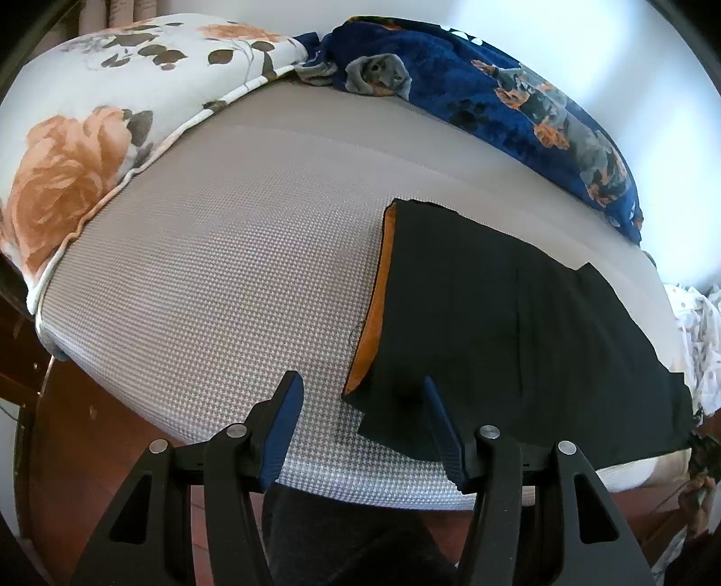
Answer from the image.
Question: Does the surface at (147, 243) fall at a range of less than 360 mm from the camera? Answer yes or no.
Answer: yes

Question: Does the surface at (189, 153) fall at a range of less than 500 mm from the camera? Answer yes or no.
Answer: yes

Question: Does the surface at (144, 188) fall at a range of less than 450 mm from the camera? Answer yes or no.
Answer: yes

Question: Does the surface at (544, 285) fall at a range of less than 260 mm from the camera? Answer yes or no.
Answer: yes

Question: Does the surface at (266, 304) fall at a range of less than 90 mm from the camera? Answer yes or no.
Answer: no

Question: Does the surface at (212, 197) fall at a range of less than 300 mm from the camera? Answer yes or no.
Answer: yes

